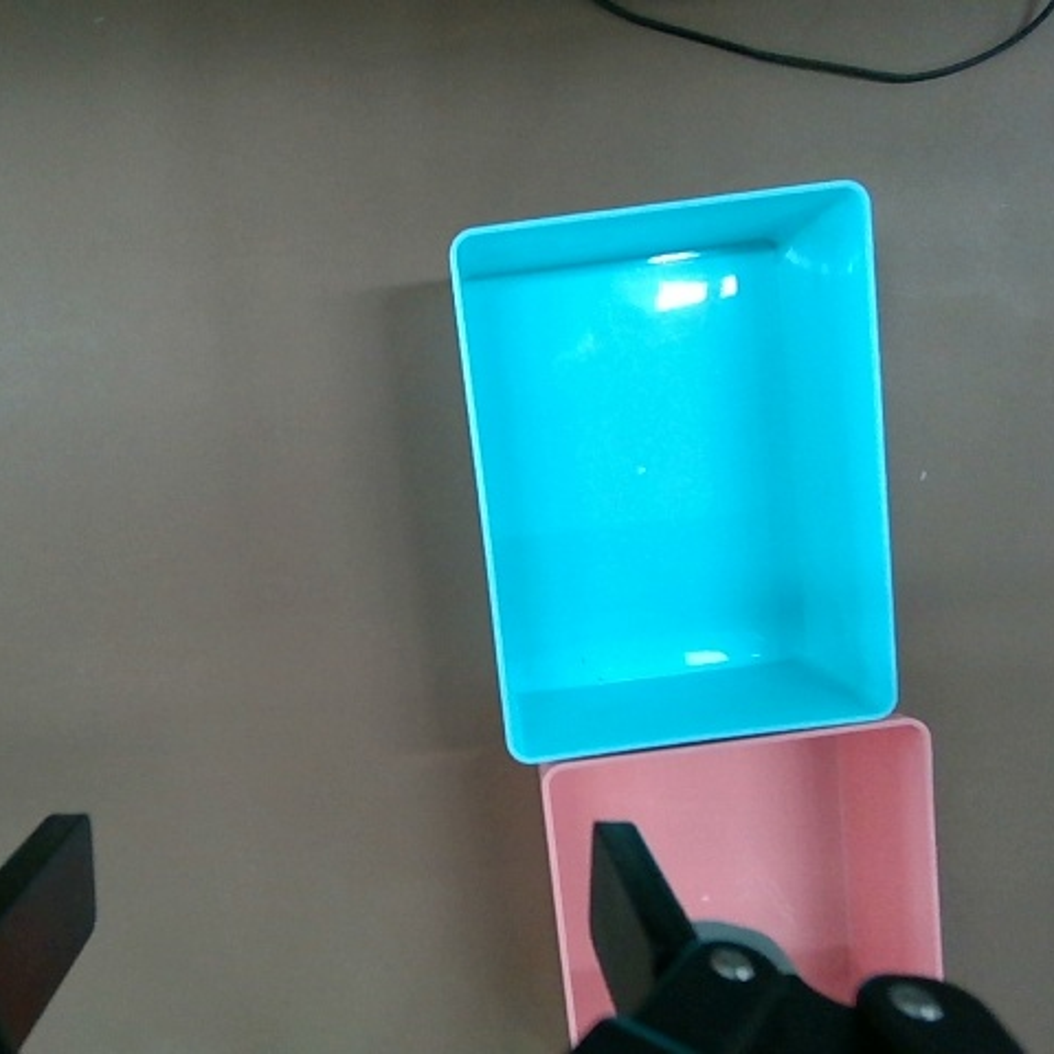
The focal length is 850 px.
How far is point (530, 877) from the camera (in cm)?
63.0
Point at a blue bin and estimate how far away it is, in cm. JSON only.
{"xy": [670, 361], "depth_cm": 58.0}
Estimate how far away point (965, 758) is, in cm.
61.6
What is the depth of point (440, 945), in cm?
63.7
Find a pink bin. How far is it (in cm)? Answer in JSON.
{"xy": [798, 835], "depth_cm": 61.8}
